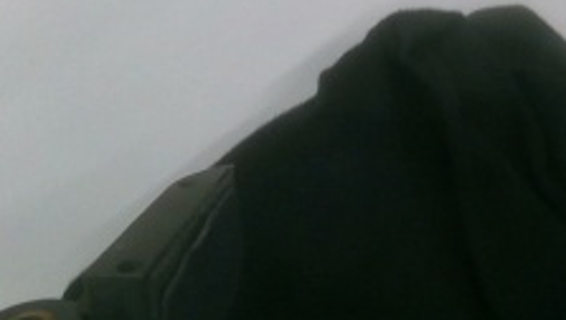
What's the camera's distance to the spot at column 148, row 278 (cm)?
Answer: roughly 7.2 centimetres
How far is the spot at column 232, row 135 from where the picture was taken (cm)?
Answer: roughly 19.6 centimetres
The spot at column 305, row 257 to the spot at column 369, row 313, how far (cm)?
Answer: roughly 2.5 centimetres
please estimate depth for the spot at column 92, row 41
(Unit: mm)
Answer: roughly 211 millimetres
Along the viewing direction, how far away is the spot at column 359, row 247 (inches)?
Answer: roughly 6.5 inches
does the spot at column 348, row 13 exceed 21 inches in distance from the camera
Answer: nope
